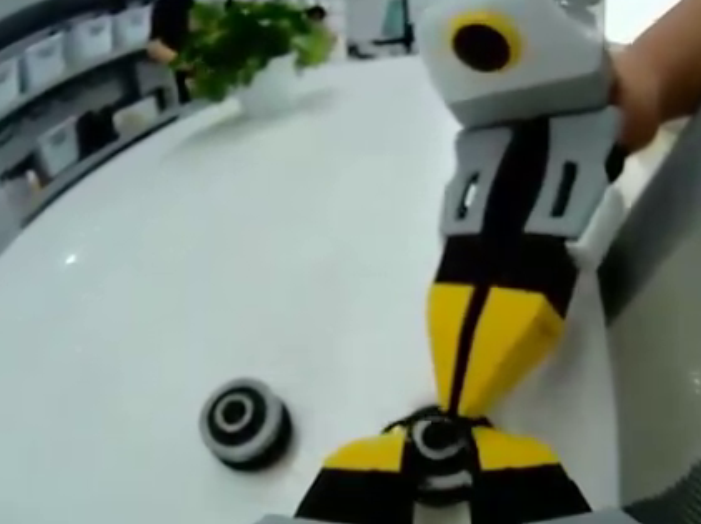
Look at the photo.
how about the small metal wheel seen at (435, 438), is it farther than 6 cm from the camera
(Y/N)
Y
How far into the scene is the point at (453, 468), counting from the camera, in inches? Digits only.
4
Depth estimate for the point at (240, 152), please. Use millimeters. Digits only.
531
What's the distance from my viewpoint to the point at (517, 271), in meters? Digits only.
0.11
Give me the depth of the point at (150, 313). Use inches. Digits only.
10
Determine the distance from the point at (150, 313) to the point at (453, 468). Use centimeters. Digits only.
24
